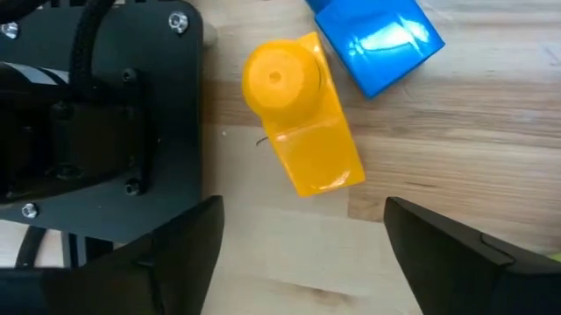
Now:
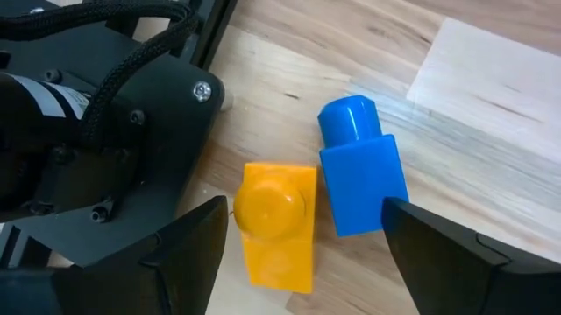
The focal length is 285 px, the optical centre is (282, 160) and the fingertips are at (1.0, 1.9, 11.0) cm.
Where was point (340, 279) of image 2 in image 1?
[393, 163]
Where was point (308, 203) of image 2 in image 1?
[322, 70]
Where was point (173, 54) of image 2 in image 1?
[139, 1]
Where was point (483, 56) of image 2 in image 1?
out of view
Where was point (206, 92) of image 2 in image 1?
[182, 20]
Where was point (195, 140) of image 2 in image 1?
[191, 77]
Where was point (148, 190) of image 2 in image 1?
[168, 149]
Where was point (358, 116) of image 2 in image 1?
out of view
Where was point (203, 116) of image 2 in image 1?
[189, 48]
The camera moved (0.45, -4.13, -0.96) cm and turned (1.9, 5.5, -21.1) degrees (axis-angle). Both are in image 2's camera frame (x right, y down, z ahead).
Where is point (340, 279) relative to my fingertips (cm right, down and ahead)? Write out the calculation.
In image 1: (393, 163)
Lens distortion: small
Without the rotation = (393, 163) rotated by (-1.9, -5.5, 21.1) degrees = (354, 206)
Parallax in y = 206 - 279 = -73 px
Pixels from centre = 206 - 160 = 46 px
Depth = (focal length * move down - pixels from centre * move ahead) / parallax = (285 * (-4.13) - 46 * (-0.96)) / (-73) = (-1177.05 - (-44.16)) / (-73) = -1132.89 / (-73) = 15.5 cm
Right of the camera = (x - centre x) * depth / focal length = (340 - 282) * 15.5 / 285 = 3.2 cm
Down from the camera = (y - centre y) * depth / focal length = (279 - 160) * 15.5 / 285 = 6.5 cm
From the fingertips = (right, down, depth) - fingertips = (3.2, 6.5, 15.5) - (1.0, 1.9, 11.0) = (2.2, 4.6, 4.5) cm
Is that point where the fingertips would close? no
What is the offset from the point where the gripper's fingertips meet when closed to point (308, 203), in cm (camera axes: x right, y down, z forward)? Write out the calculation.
In image 1: (322, 70)
Lens distortion: small
Without the rotation = (322, 70) rotated by (-1.9, -5.5, 21.1) degrees = (322, 96)
Parallax in y = 96 - 203 = -107 px
Pixels from centre = 96 - 160 = -64 px
Depth = (focal length * move down - pixels from centre * move ahead) / parallax = (285 * (-4.13) - (-64) * (-0.96)) / (-107) = (-1177.05 - 61.44) / (-107) = -1238.49 / (-107) = 11.6 cm
Right of the camera = (x - centre x) * depth / focal length = (308 - 282) * 11.6 / 285 = 1.1 cm
Down from the camera = (y - centre y) * depth / focal length = (203 - 160) * 11.6 / 285 = 1.8 cm
From the fingertips = (right, down, depth) - fingertips = (1.1, 1.8, 11.6) - (1.0, 1.9, 11.0) = (0.1, -0.1, 0.6) cm
Is that point where the fingertips would close? maybe
